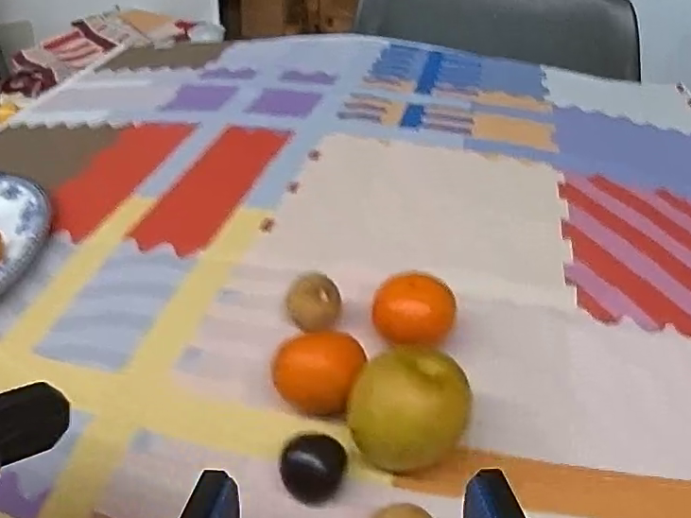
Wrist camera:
measured depth of the large yellow-green pear-like fruit (cm): 21
camera depth of the patchwork tablecloth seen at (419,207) (cm): 38
the dark plum depth from viewpoint (cm): 21
